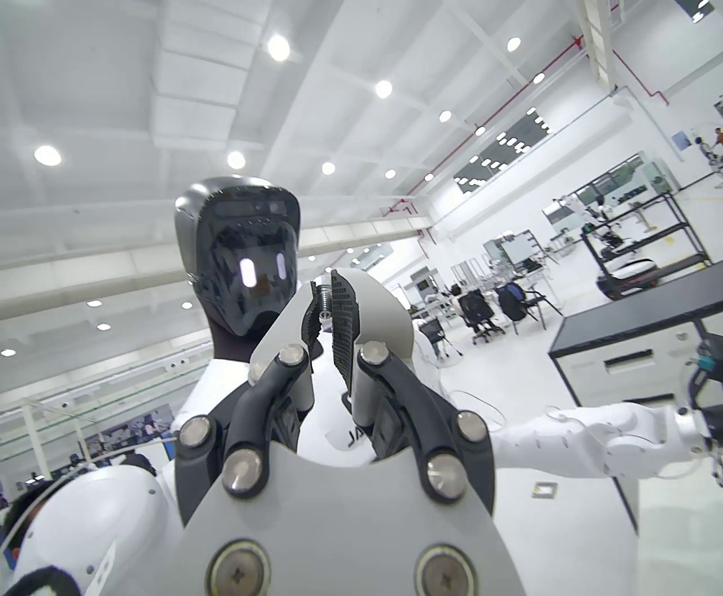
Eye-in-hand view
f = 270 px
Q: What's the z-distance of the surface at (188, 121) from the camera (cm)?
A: 305.5 cm
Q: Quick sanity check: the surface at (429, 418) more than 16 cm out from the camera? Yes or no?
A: No
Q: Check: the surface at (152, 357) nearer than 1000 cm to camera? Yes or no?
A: Yes
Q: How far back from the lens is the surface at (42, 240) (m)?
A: 3.319 m
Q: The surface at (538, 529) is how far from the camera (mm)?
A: 1099 mm
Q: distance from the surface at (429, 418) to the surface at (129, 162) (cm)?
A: 432.0 cm
